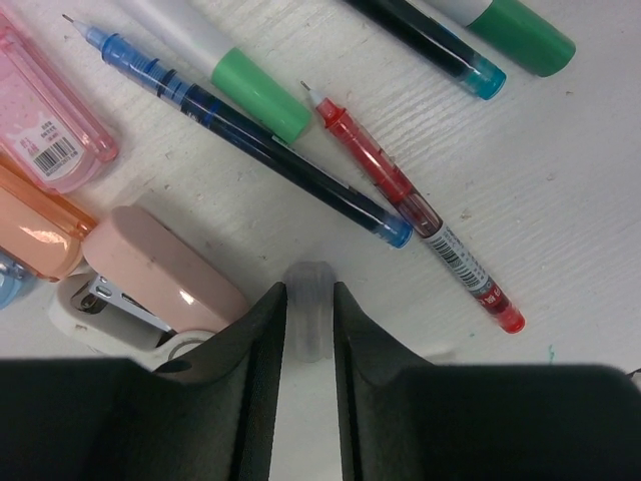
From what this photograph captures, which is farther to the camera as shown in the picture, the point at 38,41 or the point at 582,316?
the point at 582,316

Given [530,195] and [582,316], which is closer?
[530,195]

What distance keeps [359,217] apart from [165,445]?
9.4cm

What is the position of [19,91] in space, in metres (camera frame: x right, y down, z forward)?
(-0.086, -0.042, 0.108)

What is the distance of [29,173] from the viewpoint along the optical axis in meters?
0.118

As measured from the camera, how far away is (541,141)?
0.432ft

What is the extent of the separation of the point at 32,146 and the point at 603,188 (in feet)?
0.616

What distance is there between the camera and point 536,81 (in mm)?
124

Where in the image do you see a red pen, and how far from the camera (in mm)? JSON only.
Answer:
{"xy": [416, 210], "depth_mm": 133}

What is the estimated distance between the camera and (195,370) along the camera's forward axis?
72 mm

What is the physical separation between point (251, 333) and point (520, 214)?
0.106 m

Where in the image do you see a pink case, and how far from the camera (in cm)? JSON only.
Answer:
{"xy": [45, 114], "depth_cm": 11.0}

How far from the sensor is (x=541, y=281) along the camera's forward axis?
15.4cm

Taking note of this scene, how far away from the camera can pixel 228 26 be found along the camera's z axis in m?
0.114

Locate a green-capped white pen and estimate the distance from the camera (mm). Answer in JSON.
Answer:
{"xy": [255, 92], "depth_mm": 114}

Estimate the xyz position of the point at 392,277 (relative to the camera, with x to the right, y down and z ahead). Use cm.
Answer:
(2.5, 1.3, 15.0)

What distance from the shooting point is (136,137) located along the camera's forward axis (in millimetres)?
126

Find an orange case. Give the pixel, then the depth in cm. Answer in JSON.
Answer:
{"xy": [35, 225], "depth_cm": 12.3}

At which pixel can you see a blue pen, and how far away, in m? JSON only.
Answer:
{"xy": [261, 143], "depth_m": 0.121}

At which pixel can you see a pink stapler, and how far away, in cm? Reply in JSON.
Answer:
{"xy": [165, 269], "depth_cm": 12.2}

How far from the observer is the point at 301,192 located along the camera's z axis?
0.136 m

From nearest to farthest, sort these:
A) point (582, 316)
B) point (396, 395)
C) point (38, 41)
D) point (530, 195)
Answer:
point (396, 395) < point (38, 41) < point (530, 195) < point (582, 316)

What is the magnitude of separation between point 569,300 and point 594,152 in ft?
0.197
